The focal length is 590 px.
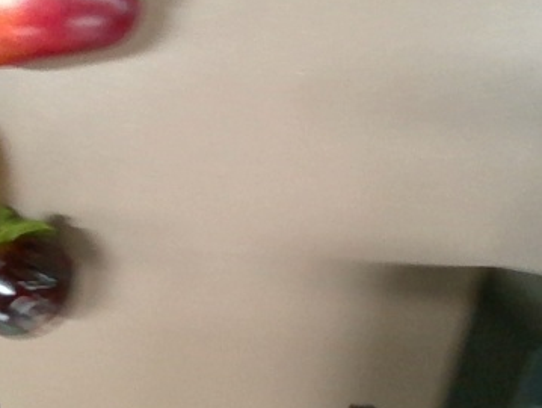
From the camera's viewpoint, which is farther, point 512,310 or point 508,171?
point 508,171

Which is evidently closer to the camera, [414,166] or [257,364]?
[414,166]

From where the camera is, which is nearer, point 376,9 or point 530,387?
point 530,387

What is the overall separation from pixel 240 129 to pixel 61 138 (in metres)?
0.10

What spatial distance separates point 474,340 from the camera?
0.33m

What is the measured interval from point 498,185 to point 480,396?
0.11 m

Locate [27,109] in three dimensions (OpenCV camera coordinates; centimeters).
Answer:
(-13.9, -5.4, 32.4)

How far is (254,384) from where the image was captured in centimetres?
36.4

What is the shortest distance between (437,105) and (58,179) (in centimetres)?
21.5

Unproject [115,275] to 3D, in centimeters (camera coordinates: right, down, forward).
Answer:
(-9.5, 4.4, 34.8)

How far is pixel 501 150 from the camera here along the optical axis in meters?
0.33

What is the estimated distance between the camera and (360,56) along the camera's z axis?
313 millimetres

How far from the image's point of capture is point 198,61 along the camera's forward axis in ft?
1.03

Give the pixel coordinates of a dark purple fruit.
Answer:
[20,281]

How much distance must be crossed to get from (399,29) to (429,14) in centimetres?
1.6

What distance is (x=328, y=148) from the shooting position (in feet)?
1.07

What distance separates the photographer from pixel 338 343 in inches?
14.00

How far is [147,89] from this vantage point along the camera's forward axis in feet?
1.05
